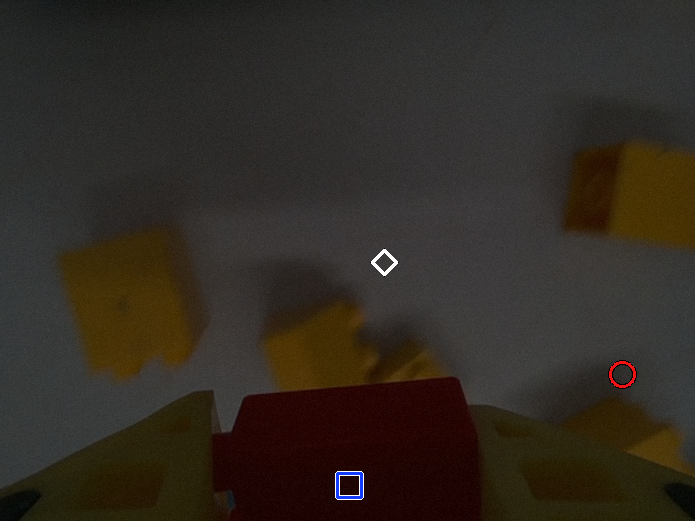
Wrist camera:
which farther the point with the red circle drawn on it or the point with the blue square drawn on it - The point with the red circle drawn on it
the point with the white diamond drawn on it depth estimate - 7.7 in
